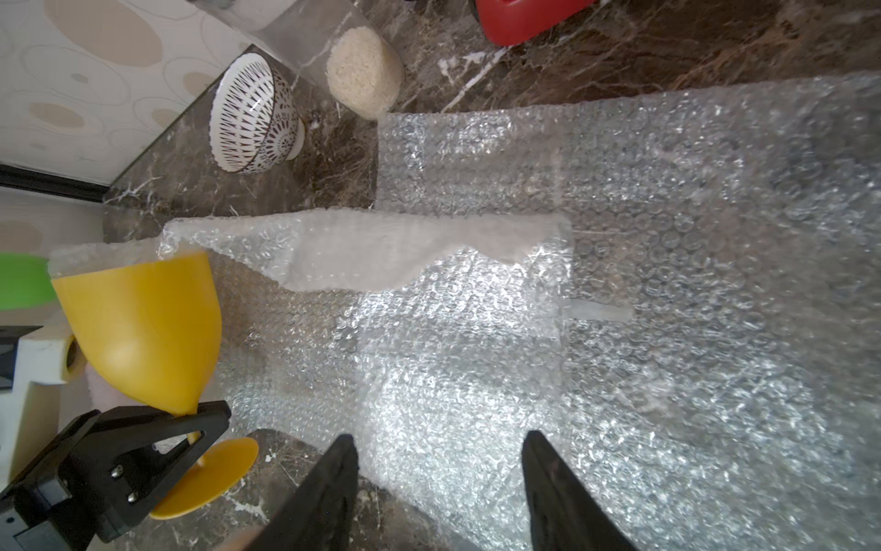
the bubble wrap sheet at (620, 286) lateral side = right
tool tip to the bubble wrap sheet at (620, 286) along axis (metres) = 0.110
